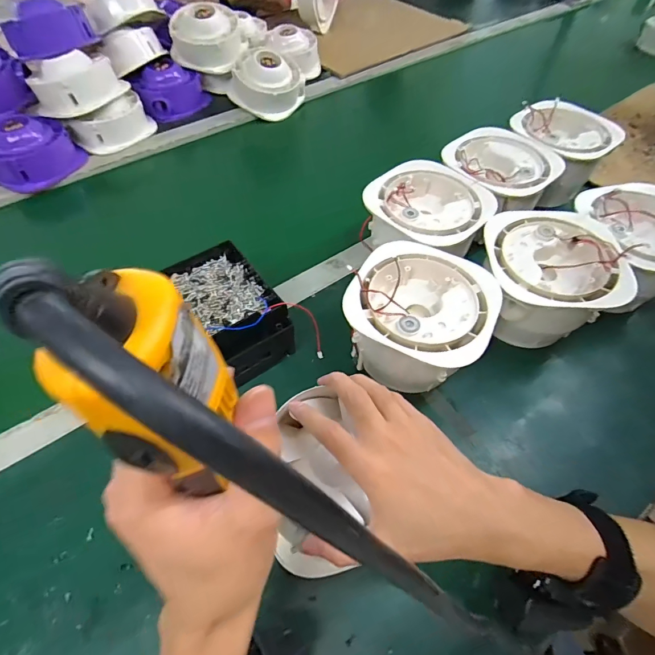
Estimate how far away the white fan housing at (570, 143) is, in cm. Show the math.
Opposite edges: (509, 119), (625, 136)
Physical span ≈ 17.8 cm
Span in the image = sqrt((625 - 509)^2 + (136 - 119)^2) = 117 px
Focal length ≈ 390 px
Depth = focal length * physical span / span in the image = 390 * 17.8 / 117 = 59.3 cm
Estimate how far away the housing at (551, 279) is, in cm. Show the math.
Opposite edges: (493, 276), (635, 276)
Physical span ≈ 16.5 cm
Span in the image = 635 - 493 = 142 px
Depth = focal length * physical span / span in the image = 390 * 16.5 / 142 = 45.3 cm
